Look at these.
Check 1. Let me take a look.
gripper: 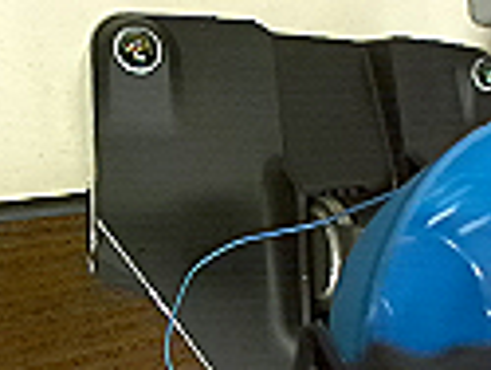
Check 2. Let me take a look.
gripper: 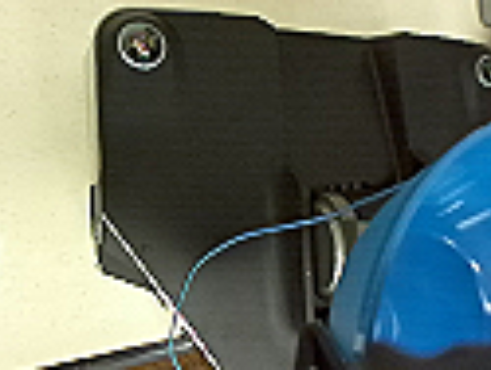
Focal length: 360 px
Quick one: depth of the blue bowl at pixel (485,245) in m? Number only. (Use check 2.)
0.178
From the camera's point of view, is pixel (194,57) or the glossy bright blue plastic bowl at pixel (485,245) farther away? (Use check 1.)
pixel (194,57)
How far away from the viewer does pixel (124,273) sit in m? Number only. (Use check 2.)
0.407
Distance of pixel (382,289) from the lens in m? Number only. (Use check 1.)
0.147
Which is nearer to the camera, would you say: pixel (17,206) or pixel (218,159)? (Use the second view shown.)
pixel (218,159)
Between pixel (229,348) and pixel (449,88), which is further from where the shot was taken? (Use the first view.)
pixel (449,88)
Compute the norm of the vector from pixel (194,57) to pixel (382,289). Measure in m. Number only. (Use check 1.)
0.381
